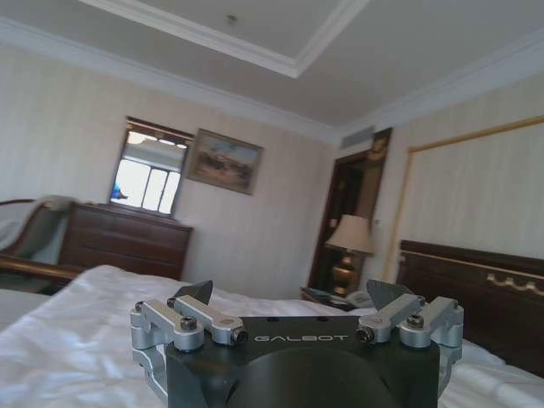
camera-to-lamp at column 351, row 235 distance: 288 cm
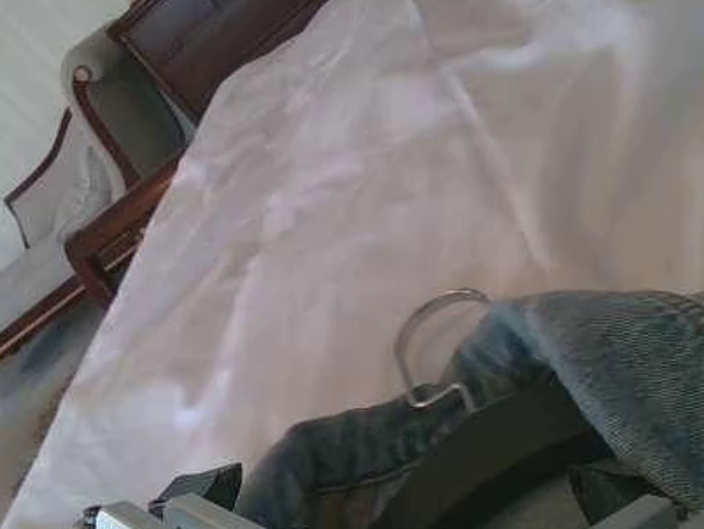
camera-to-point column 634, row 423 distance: 21 cm
